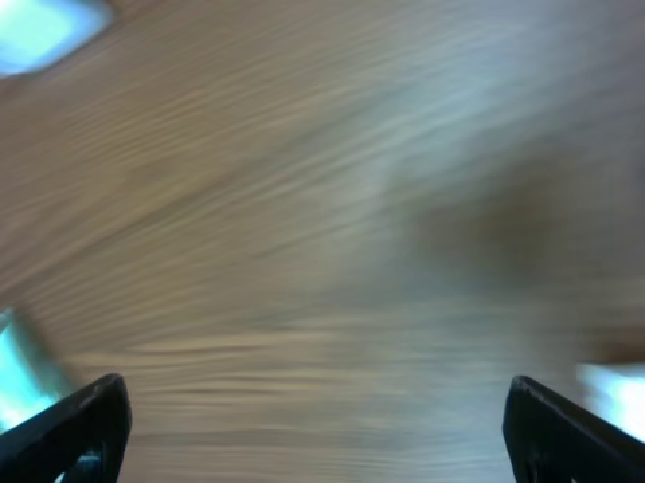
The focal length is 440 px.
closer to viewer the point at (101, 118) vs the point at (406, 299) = point at (406, 299)
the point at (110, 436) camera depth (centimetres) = 8.7
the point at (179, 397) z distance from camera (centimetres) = 31.8
